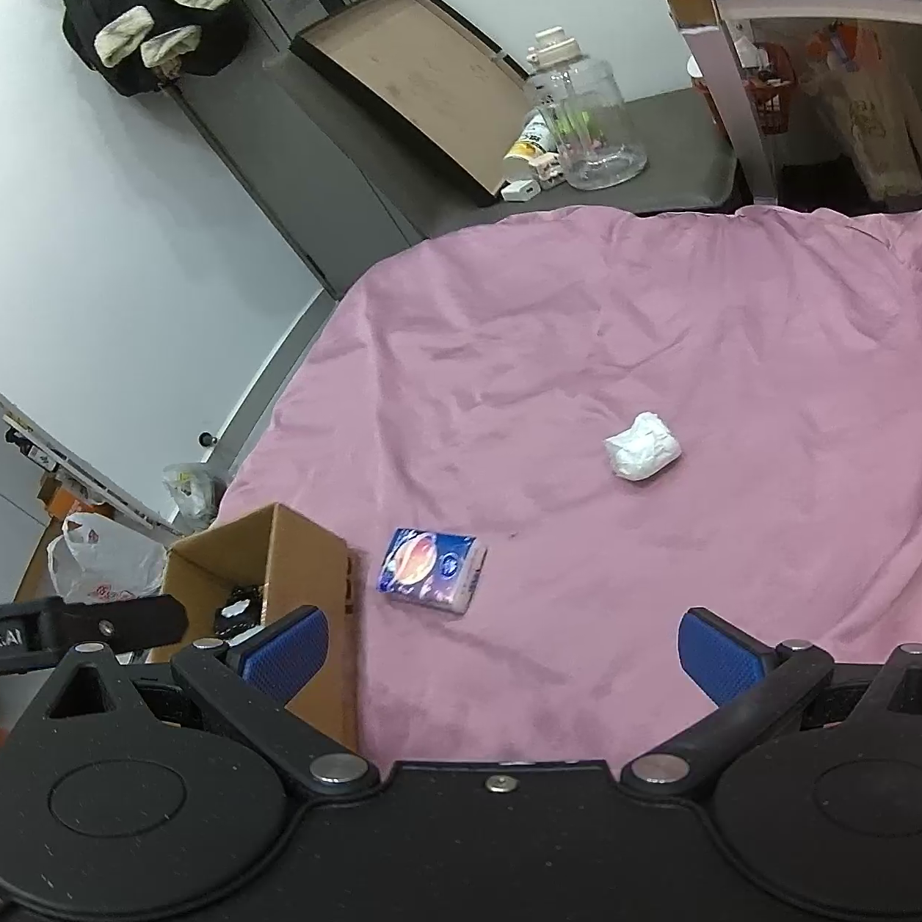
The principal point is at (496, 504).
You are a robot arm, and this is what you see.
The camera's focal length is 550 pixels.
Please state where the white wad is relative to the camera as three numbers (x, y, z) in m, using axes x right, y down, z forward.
(0.089, -0.021, 0.339)
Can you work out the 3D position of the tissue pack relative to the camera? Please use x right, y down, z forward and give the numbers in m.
(-0.047, 0.063, 0.373)
